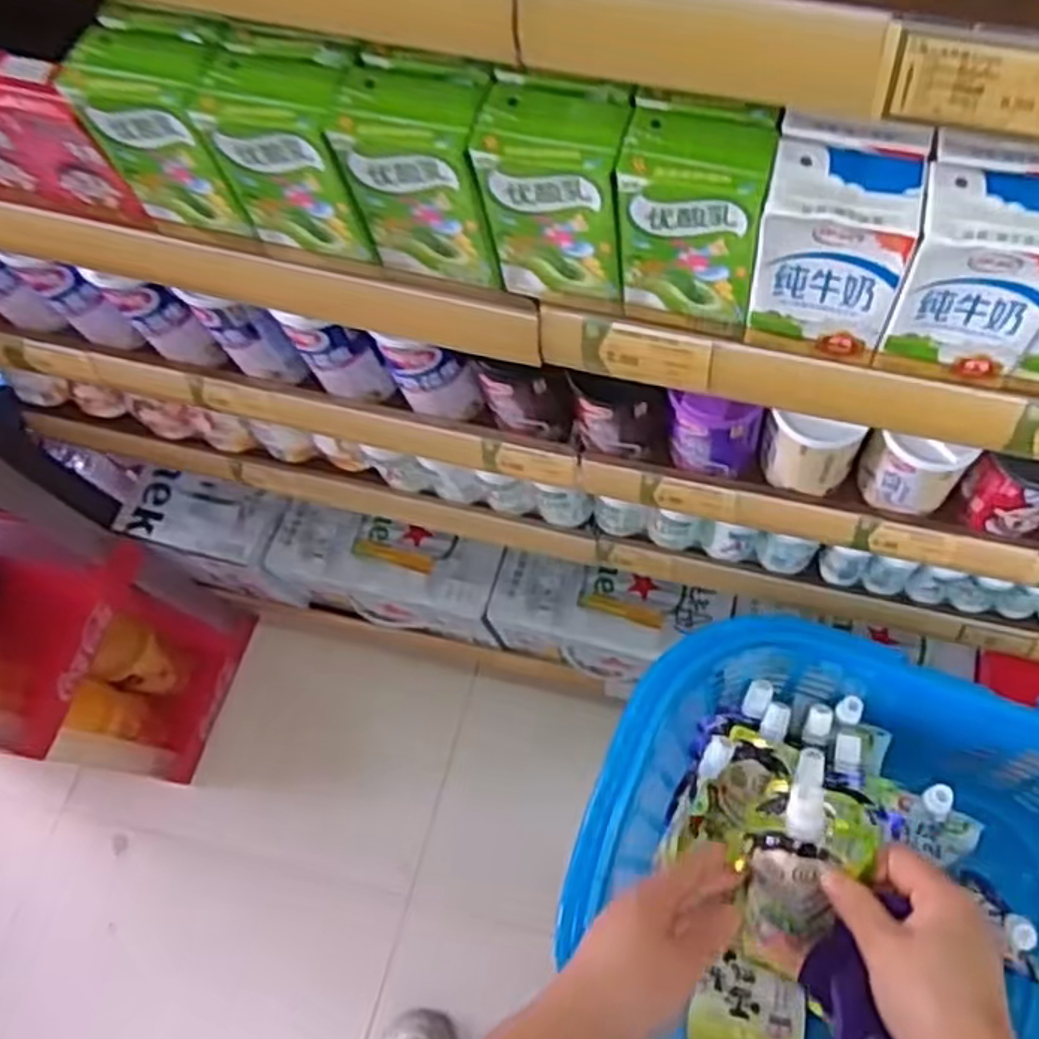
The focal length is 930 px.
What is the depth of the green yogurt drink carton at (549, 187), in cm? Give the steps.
Opposite edges: (549, 79), (549, 298)
Real size: about 10.5 cm
Size in pixels = 298 - 79 = 219 px
Distance = focal length * real size / size in pixels = 930 * 10.5 / 219 = 44.6 cm
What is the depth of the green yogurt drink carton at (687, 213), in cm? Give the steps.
Opposite edges: (692, 99), (694, 325)
Real size: about 10.7 cm
Size in pixels = sqrt((694 - 692)^2 + (325 - 99)^2) = 226 px
Distance = focal length * real size / size in pixels = 930 * 10.7 / 226 = 44.0 cm
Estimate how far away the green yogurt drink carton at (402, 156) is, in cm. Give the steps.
Opposite edges: (414, 57), (414, 276)
Real size: about 10.7 cm
Size in pixels = 276 - 57 = 219 px
Distance = focal length * real size / size in pixels = 930 * 10.7 / 219 = 45.4 cm
